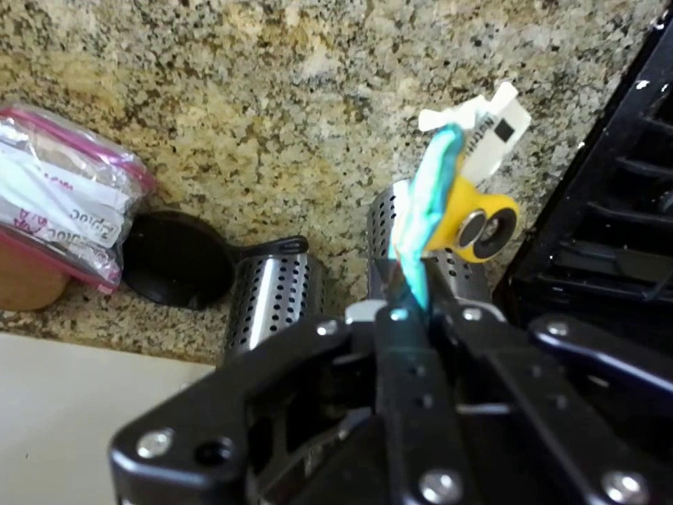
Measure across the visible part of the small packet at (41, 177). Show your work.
Physical size: about 14.3 cm
Edge pixels: (11, 246), (68, 120)
Size in the image = sqrt((68 - 11)^2 + (246 - 120)^2) = 138 px
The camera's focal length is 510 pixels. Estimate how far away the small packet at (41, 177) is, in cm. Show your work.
Depth = focal length * physical size / size in the image = 510 * 14.3 / 138 = 52.8 cm
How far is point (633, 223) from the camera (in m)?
0.58
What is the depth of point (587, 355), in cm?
11.3
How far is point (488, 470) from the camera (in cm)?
8.2
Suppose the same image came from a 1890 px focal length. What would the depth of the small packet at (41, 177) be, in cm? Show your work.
Depth = focal length * physical size / size in the image = 1890 * 14.3 / 138 = 195.8 cm
